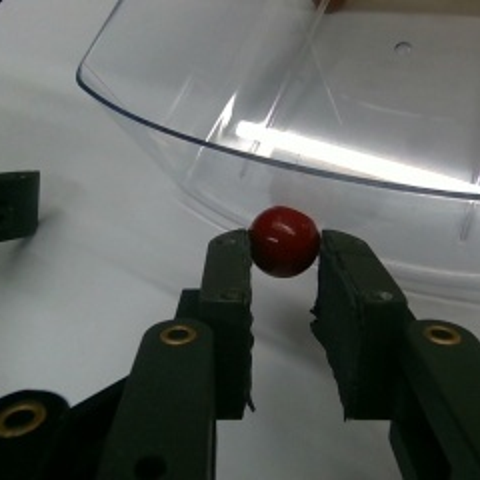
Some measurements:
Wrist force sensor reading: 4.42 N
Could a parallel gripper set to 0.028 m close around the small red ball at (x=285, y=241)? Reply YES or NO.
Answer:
YES
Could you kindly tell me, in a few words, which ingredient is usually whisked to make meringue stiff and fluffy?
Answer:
Egg whites
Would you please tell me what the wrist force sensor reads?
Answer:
4.42 N
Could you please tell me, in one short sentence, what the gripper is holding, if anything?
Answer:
The gripper is holding a small, shiny red ball between its fingers.
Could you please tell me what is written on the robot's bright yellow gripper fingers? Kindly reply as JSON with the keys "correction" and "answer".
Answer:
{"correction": "The gripper fingers are dark, nearly black, rather than bright yellow.", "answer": "No writing is visible on them."}
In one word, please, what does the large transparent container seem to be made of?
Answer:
Plastic
